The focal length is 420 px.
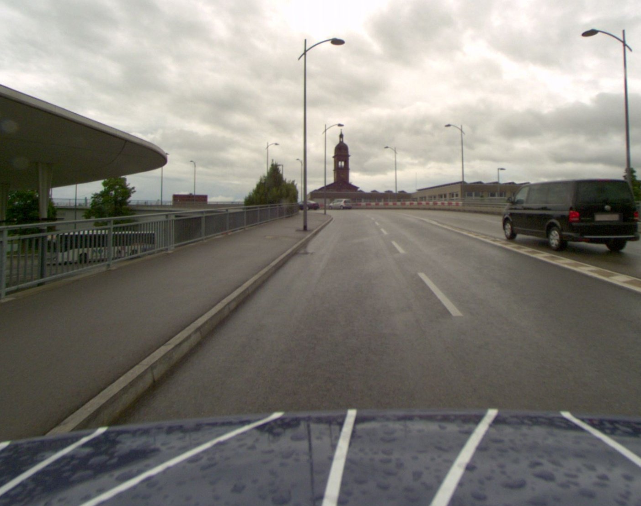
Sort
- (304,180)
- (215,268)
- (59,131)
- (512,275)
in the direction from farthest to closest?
(304,180) → (59,131) → (215,268) → (512,275)

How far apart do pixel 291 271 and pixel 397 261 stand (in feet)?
8.66

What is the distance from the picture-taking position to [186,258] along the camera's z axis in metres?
10.7

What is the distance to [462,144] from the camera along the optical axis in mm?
40042

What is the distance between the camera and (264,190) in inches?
1164

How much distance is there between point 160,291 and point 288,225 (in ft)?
49.7

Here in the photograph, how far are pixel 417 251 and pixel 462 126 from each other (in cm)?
3249

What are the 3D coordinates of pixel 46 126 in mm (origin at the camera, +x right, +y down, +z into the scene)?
(-9241, -4361, 14541)

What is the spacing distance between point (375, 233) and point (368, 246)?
5028 millimetres

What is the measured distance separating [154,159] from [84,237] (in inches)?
645

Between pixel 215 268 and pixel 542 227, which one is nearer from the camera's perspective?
pixel 215 268

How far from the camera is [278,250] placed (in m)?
12.4

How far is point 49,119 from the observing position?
14.1 metres

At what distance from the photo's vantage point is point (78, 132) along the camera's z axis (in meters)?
15.8

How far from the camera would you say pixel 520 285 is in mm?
7256

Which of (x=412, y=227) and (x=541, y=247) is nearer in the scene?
(x=541, y=247)

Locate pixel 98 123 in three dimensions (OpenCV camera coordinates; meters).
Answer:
(-8.35, -4.94, 16.08)

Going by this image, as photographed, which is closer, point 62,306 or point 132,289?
point 62,306

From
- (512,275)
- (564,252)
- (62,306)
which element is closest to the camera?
(62,306)

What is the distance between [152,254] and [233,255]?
1982mm

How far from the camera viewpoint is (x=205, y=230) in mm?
13566

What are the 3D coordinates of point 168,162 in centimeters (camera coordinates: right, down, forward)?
(-880, -537, 2478)

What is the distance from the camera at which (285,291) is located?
782 centimetres
